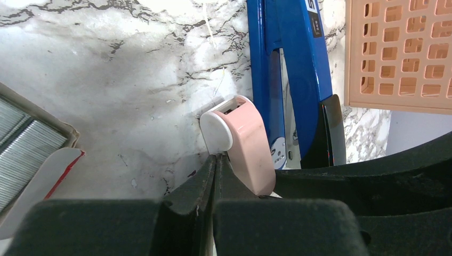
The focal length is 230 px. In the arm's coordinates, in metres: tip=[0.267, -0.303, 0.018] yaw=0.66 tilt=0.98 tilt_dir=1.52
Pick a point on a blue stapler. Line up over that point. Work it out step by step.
Blue stapler: at (284, 21)
Going straight down, the gripper lands at: (216, 160)
Gap right in the image ≈ 0.040 m
Gap up in the image ≈ 0.087 m
Image right, in the arm's axes = (cos(yaw), sin(yaw)) = (cos(0.66), sin(0.66)) = (0.790, 0.613)
Image up, in the arm's axes = (-sin(yaw), cos(yaw)) = (-0.613, 0.790)
Move = gap right · image right + gap up · image up = 0.040 · (0.790, 0.613) + 0.087 · (-0.613, 0.790) = (-0.022, 0.093) m
Target = tip + move = (0.267, -0.303) + (-0.022, 0.093) = (0.245, -0.210) m
Length of the move = √((-0.022)² + 0.093²) = 0.096 m
Lined up to begin with (within 0.02 m)? 0.096 ≥ 0.02, so no
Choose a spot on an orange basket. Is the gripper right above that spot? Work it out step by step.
Orange basket: at (399, 29)
Going straight down, the gripper lands at: (216, 160)
Gap right in the image ≈ 0.218 m
Gap up in the image ≈ 0.106 m
Image right, in the arm's axes = (cos(yaw), sin(yaw)) = (cos(0.66), sin(0.66)) = (0.790, 0.613)
Image up, in the arm's axes = (-sin(yaw), cos(yaw)) = (-0.613, 0.790)
Move = gap right · image right + gap up · image up = 0.218 · (0.790, 0.613) + 0.106 · (-0.613, 0.790) = (0.107, 0.217) m
Target = tip + move = (0.267, -0.303) + (0.107, 0.217) = (0.374, -0.086) m
Length of the move = √(0.107² + 0.217²) = 0.242 m
Lined up (within 0.02 m)? 0.242 ≥ 0.02, so no
